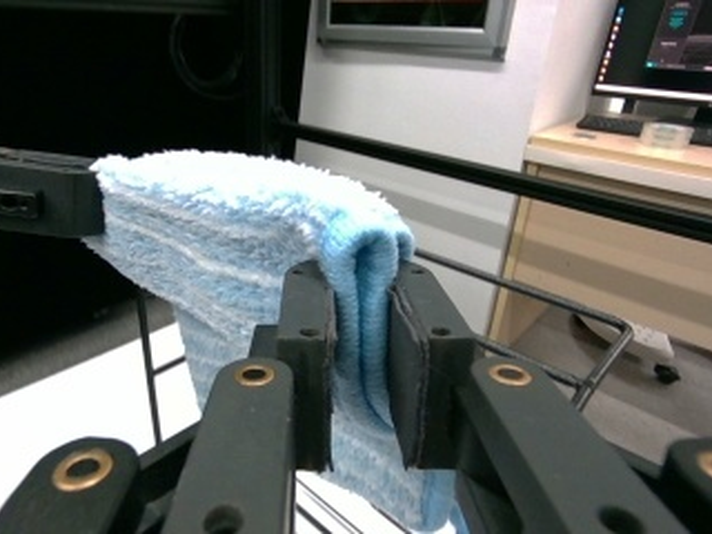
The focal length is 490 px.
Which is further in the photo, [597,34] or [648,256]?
[597,34]

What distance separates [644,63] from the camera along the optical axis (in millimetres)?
1467

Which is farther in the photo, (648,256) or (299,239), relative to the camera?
(648,256)

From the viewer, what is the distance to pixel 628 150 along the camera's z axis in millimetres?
1216

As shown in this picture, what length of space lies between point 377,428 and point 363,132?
1567 mm

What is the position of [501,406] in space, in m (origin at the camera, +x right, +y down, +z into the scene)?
(0.018, 0.017, 0.062)

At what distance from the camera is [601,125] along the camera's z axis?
1.400 metres

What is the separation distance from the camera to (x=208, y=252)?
137mm

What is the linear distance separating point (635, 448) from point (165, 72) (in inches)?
65.27

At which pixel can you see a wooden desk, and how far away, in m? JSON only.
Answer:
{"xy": [668, 272], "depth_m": 1.239}

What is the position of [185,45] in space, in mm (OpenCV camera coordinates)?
(-492, -638, 1348)

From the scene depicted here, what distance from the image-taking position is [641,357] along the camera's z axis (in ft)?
5.678

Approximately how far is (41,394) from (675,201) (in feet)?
4.145

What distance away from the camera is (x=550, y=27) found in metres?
1.192

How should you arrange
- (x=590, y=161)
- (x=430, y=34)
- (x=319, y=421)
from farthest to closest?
(x=430, y=34), (x=590, y=161), (x=319, y=421)

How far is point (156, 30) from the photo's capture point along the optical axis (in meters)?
1.272

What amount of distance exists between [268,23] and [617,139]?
39.14 inches

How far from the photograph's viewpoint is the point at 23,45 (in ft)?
3.403
